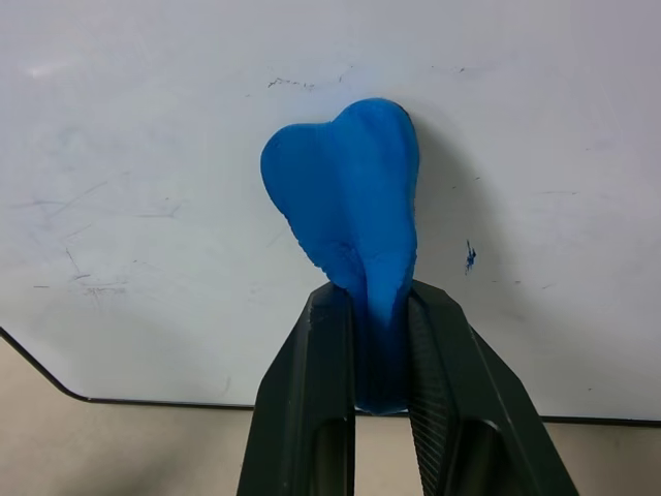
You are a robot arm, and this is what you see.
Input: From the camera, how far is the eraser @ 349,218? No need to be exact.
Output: 9 centimetres.
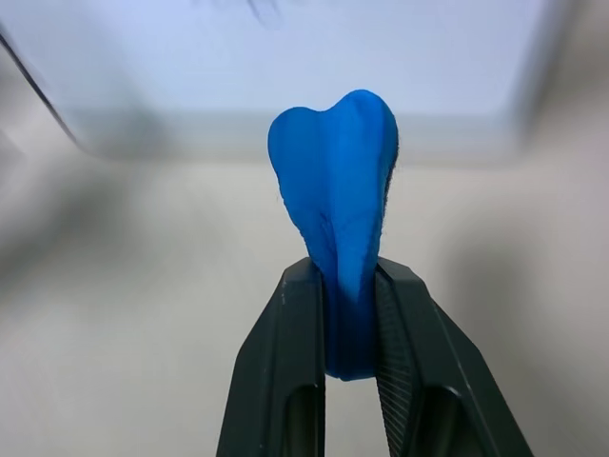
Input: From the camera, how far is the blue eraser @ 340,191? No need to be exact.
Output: 9 centimetres.
